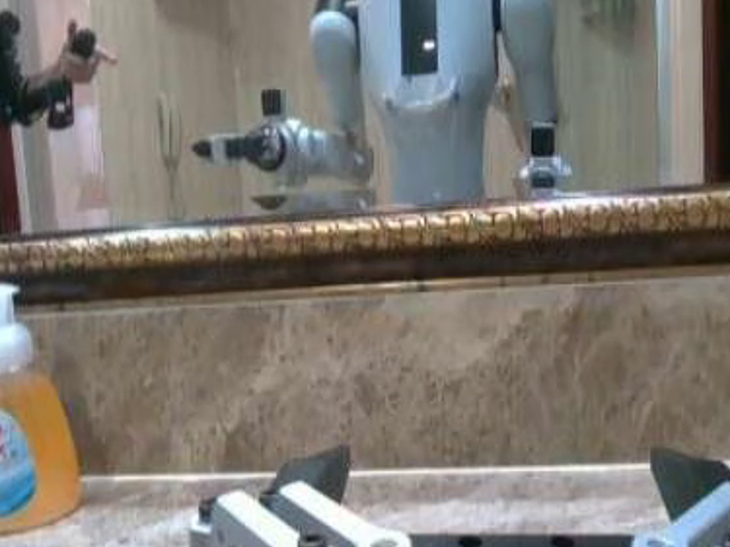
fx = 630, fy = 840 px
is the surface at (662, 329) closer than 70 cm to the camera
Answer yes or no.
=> yes
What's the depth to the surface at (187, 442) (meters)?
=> 0.628 m
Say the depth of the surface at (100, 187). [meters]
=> 2.315 m
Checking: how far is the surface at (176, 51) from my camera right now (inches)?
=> 106.6 in
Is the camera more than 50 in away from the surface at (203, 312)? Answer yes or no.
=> no
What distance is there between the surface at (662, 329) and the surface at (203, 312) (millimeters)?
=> 406 mm
